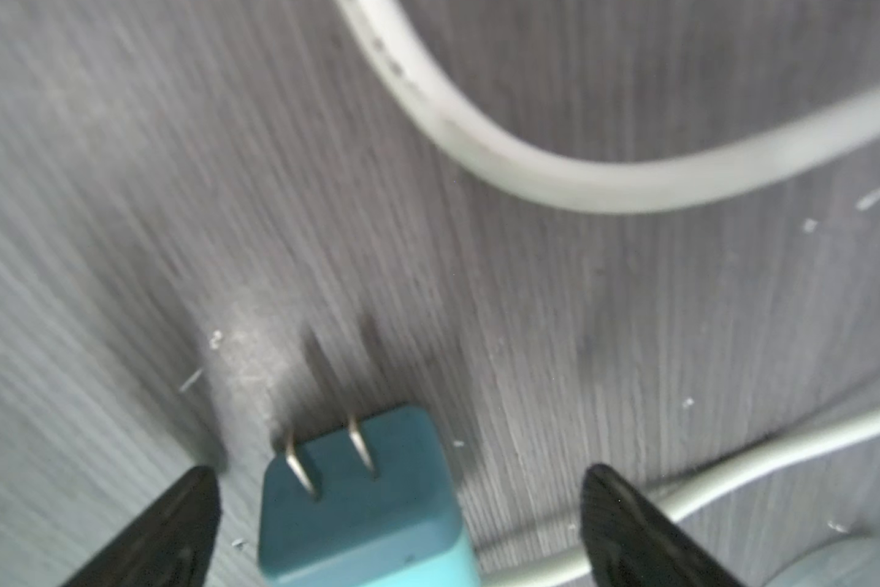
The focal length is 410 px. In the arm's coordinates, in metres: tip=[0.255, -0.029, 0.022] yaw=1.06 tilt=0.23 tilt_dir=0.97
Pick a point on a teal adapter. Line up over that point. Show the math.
Teal adapter: pixel (366, 556)
Going straight down, the gripper lands at: (392, 489)
Error right in the image ~ -0.008 m
Error up in the image ~ 0.005 m, ignoring height (the point only appears below the landing spot because of the viewpoint)
Image right, in the arm's axes = (cos(yaw), sin(yaw)) = (cos(1.06), sin(1.06)) = (0.489, 0.872)
Image up, in the arm's axes = (-sin(yaw), cos(yaw)) = (-0.872, 0.489)
Move = error right * image right + error up * image up = -0.008 * (0.489, 0.872) + 0.005 * (-0.872, 0.489) = (-0.008, -0.005) m
Goal = tip + move = (0.255, -0.029) + (-0.008, -0.005) = (0.247, -0.034) m
Distance to move = sqrt((-0.008)**2 + (-0.005)**2) = 0.009 m
Already lined up (within 0.02 m)? 0.009 < 0.02, so yes
